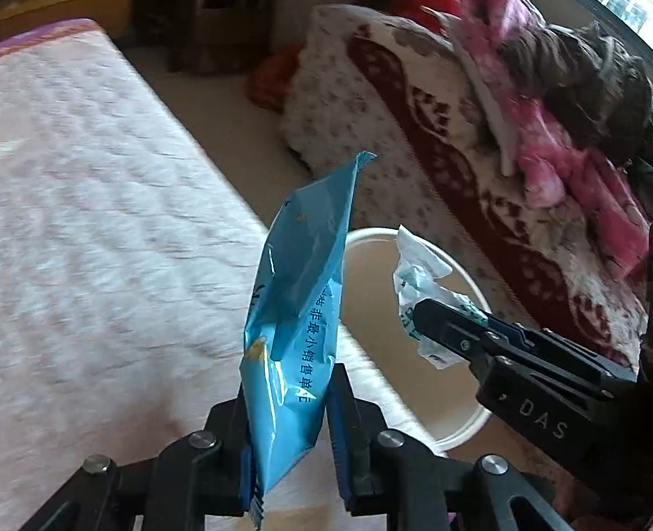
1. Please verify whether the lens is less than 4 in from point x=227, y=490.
Yes.
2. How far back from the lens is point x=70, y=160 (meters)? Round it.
0.22 m.
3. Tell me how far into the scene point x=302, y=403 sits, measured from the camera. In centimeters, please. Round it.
10 cm.
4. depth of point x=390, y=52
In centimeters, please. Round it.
61 cm.
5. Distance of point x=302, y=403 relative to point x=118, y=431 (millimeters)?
116 mm.
